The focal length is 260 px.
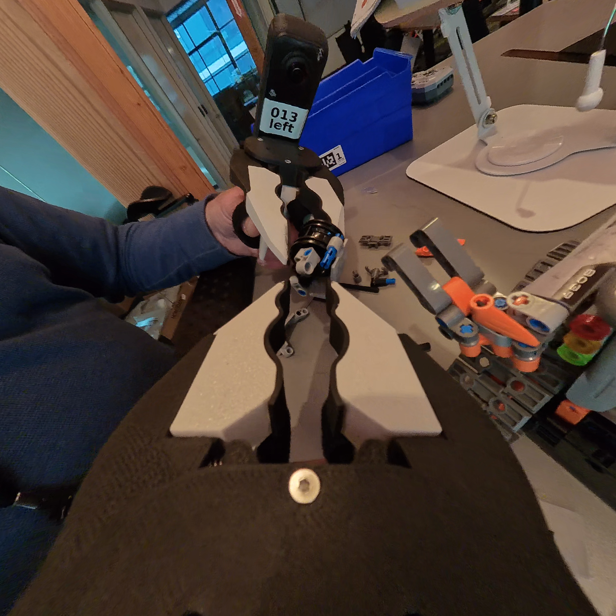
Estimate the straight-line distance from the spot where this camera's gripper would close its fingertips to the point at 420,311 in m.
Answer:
0.119

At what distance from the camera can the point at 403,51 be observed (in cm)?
350.5

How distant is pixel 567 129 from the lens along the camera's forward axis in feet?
0.886

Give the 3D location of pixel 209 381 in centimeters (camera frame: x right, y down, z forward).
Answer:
(-2.8, 2.1, 7.5)

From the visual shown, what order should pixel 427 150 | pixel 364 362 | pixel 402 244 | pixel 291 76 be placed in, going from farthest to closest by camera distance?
pixel 427 150 > pixel 291 76 > pixel 402 244 > pixel 364 362

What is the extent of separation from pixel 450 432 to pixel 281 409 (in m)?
0.172

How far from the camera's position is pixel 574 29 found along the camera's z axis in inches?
16.13

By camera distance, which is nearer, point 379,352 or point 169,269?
point 379,352

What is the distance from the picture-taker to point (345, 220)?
359 mm

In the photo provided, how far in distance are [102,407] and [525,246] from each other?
0.402m

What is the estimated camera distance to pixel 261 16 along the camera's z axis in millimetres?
4440

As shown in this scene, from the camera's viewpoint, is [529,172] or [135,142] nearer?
[529,172]

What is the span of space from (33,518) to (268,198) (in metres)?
0.292

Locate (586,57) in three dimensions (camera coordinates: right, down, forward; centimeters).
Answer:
(37.9, -34.1, 35.2)

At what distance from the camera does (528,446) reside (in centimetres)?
14.1

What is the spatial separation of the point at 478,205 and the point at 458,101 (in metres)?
0.304

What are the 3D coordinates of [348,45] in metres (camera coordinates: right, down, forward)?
(0.542, -3.482, 3.426)

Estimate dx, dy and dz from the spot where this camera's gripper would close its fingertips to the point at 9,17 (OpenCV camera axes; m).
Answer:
(-0.509, -0.480, 0.288)

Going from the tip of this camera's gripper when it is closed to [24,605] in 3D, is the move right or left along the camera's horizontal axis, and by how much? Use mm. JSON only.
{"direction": "left", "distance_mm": 44}

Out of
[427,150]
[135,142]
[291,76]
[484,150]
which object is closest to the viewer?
[291,76]

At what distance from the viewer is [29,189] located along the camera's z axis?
7.537 ft

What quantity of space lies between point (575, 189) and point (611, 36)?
342 millimetres

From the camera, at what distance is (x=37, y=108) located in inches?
20.83

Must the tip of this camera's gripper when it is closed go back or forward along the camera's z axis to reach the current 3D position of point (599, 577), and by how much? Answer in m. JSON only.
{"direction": "back", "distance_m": 0.045}

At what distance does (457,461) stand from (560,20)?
2.564 ft

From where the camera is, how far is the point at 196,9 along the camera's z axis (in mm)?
4288

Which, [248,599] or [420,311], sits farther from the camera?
[420,311]
